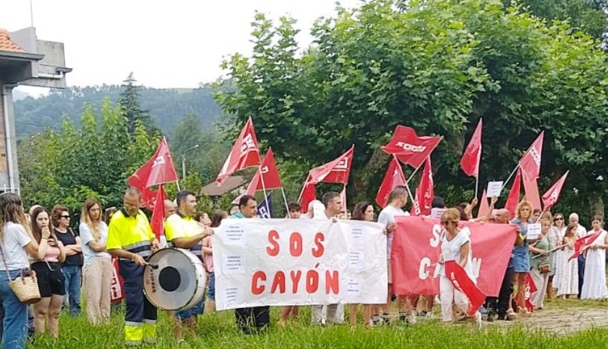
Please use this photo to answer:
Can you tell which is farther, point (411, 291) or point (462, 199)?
point (462, 199)

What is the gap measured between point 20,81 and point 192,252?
34.7 feet

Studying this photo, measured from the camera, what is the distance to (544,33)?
2365 cm

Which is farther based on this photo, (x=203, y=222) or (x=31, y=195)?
(x=31, y=195)

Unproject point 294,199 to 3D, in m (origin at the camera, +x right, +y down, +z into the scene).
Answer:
(-0.69, 1.76, 56.08)

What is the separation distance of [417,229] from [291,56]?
847cm

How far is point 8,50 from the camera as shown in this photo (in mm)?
18290

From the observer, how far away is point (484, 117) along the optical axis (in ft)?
66.0

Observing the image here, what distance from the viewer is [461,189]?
25.3 meters

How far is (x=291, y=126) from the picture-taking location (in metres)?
18.1

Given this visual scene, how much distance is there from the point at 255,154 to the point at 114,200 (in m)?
18.1

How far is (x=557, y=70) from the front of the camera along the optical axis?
21.3 metres

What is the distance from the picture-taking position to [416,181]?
19153 millimetres

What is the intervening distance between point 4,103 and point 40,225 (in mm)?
10696

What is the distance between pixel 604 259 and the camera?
15.4 meters

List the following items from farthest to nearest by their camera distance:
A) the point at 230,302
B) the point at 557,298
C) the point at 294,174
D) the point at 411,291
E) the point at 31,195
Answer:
the point at 31,195 > the point at 294,174 > the point at 557,298 > the point at 411,291 > the point at 230,302

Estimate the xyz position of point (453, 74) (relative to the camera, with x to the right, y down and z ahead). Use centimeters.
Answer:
(326, -219, 1753)

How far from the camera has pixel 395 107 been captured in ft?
56.6

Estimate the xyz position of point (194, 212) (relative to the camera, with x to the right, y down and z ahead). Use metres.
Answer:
(-1.27, 0.44, 9.34)

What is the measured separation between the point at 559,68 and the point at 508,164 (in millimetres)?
3030

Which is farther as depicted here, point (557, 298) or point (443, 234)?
point (557, 298)

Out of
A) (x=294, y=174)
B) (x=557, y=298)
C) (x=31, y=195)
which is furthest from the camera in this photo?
(x=31, y=195)

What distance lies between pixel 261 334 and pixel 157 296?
4.07 feet
